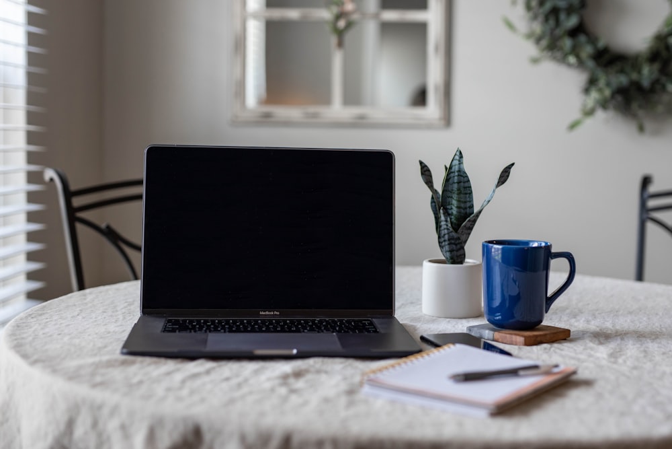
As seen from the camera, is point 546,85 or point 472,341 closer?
point 472,341

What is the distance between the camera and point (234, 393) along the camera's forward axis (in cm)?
65

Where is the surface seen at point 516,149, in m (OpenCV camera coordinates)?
(0.77, -0.32, 2.78)

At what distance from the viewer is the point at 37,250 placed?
2219 millimetres

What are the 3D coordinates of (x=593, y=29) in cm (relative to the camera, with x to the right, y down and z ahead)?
(107, -81, 273)

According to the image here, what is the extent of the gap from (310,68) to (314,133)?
0.59 meters

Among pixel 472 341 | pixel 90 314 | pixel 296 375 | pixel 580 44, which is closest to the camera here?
pixel 296 375

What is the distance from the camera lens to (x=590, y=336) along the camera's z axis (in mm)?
916

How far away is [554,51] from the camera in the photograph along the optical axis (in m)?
2.71

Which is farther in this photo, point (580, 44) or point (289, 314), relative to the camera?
point (580, 44)

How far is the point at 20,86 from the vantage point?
2021 mm

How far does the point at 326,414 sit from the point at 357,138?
7.41ft

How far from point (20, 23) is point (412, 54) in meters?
1.65

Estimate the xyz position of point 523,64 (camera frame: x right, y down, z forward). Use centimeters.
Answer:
(79, -67, 275)

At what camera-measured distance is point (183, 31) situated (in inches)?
109

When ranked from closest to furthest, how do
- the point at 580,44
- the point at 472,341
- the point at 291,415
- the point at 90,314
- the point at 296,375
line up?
the point at 291,415 < the point at 296,375 < the point at 472,341 < the point at 90,314 < the point at 580,44

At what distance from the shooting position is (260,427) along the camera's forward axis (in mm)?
569

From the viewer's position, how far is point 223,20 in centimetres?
276

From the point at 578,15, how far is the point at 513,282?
2.07 meters

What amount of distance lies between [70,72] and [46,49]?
200 mm

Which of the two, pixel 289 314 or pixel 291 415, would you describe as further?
pixel 289 314

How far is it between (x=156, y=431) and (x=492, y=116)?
7.94ft

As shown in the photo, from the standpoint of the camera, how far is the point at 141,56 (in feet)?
9.05
